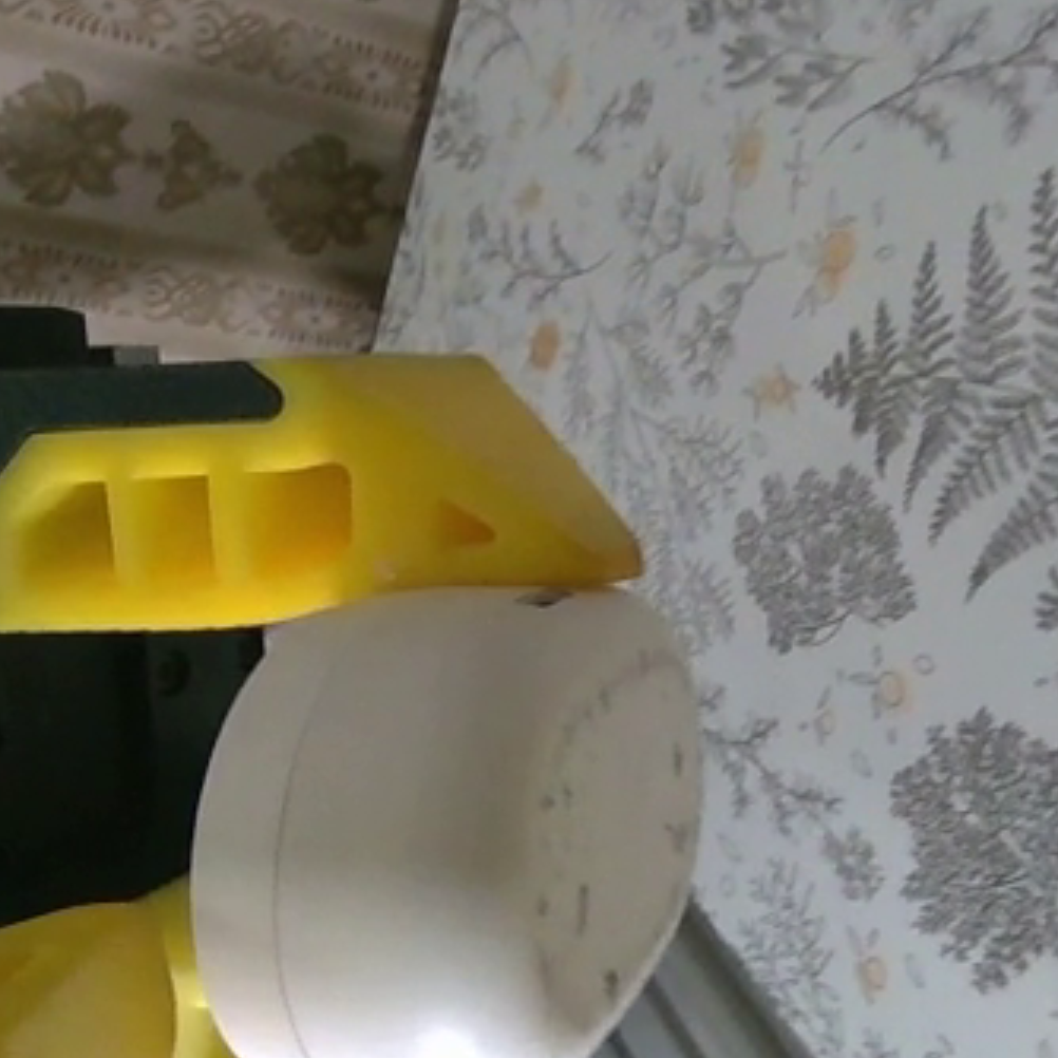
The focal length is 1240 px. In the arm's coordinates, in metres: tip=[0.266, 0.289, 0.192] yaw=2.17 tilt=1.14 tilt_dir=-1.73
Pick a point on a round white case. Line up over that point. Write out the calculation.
Round white case: pixel (445, 831)
Going straight down, the gripper lands at: (626, 955)
Gap right in the image ≈ -0.006 m
Gap up in the image ≈ 0.009 m
Image right, in the arm's axes = (cos(yaw), sin(yaw)) = (cos(2.17), sin(2.17)) = (-0.564, 0.826)
Image up, in the arm's axes = (-sin(yaw), cos(yaw)) = (-0.826, -0.564)
Move = gap right × image right + gap up × image up = -0.006 × (-0.564, 0.826) + 0.009 × (-0.826, -0.564) = (-0.004, -0.010) m
Target = tip + move = (0.266, 0.289) + (-0.004, -0.010) = (0.262, 0.279) m
Length of the move = √((-0.004)² + (-0.010)²) = 0.011 m
Lined up already (within 0.02 m)? 0.011 < 0.02, so yes
